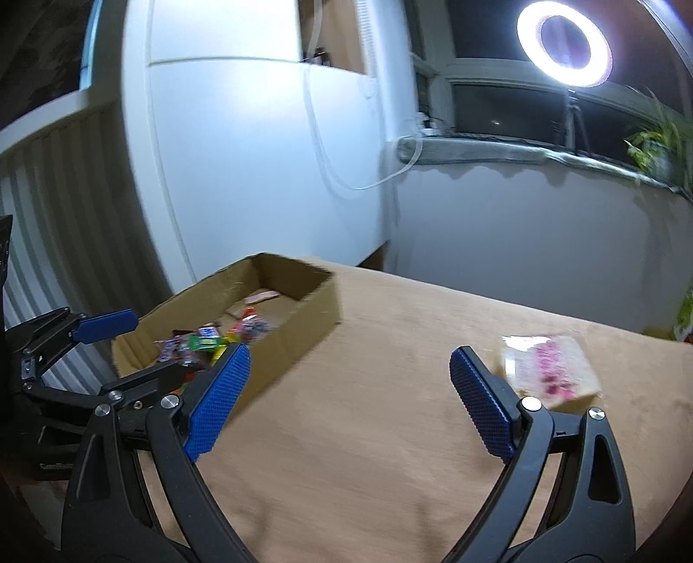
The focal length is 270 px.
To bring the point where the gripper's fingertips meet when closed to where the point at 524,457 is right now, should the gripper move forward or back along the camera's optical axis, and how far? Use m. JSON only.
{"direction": "back", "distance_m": 0.084}

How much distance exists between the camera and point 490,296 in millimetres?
739

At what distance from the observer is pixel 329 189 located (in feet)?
1.900

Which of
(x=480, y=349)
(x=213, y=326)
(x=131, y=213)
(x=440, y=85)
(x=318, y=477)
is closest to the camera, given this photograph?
(x=318, y=477)

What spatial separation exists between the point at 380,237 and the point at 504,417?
791 millimetres

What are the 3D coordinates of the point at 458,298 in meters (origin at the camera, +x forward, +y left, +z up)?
(0.340, -0.151, -0.033)

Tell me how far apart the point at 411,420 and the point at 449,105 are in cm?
150.2

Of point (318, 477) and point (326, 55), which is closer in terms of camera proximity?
point (318, 477)

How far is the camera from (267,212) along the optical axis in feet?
1.485

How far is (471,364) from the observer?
0.091 m

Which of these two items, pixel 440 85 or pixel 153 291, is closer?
pixel 153 291

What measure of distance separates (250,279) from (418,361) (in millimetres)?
275

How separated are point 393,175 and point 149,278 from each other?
682mm

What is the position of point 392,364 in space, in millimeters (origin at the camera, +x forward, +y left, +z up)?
(259, -46, -93)

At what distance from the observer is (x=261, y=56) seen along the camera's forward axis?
334mm

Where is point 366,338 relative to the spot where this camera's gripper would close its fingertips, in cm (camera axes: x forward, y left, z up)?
(16.8, -2.1, -3.7)

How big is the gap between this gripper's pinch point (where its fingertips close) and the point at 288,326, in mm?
132

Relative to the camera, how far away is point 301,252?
1.809 ft

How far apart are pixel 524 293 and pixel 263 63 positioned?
0.863 metres

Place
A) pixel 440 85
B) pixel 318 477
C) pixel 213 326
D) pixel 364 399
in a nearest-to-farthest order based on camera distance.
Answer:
pixel 318 477
pixel 364 399
pixel 213 326
pixel 440 85

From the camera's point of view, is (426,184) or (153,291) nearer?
(153,291)

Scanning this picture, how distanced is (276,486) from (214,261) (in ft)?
1.080

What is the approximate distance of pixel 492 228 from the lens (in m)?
0.657

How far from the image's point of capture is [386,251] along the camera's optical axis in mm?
903

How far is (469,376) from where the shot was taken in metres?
0.089

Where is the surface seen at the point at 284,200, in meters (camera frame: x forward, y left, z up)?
(0.478, 0.118, 0.136)

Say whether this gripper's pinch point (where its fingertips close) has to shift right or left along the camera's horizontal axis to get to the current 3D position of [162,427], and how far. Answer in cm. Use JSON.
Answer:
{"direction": "left", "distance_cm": 5.5}
